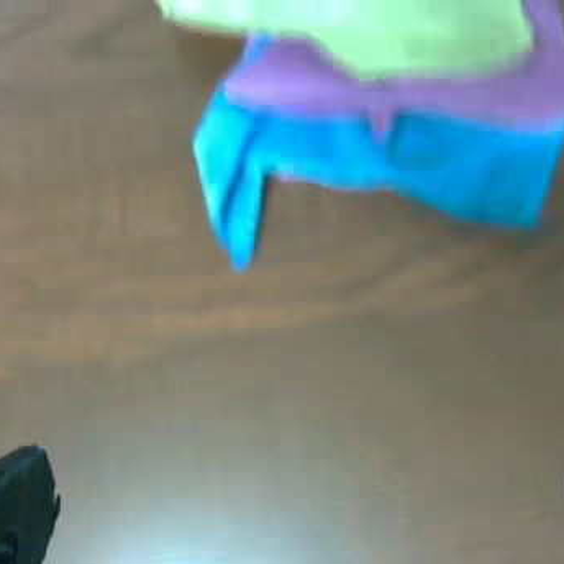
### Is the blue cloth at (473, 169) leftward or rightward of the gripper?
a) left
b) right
b)

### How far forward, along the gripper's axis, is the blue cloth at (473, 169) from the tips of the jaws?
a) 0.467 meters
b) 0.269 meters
b)

